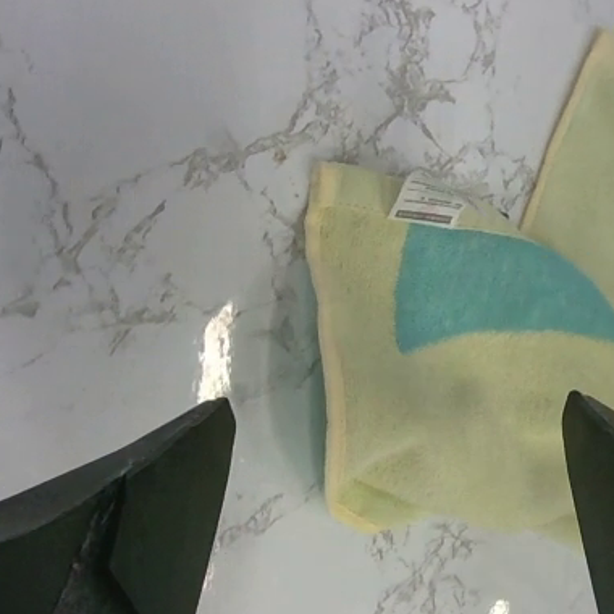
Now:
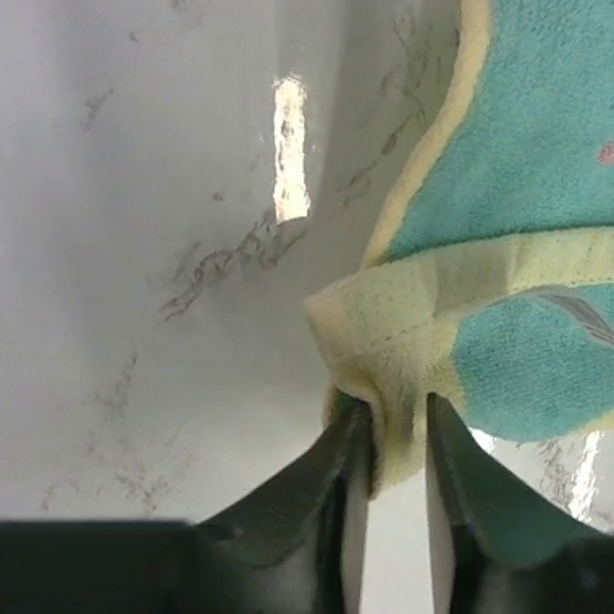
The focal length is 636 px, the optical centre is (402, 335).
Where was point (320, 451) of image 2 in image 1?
on the gripper
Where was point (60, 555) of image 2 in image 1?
on the gripper
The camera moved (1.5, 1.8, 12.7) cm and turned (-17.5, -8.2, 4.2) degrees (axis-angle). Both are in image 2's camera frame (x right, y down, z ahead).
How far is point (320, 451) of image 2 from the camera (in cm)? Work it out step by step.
Match in image 1: it moves with the camera, so can't triangulate
Depth ≈ 11.0 cm
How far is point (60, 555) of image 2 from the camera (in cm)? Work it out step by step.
Match in image 1: it moves with the camera, so can't triangulate
Depth ≈ 3.3 cm
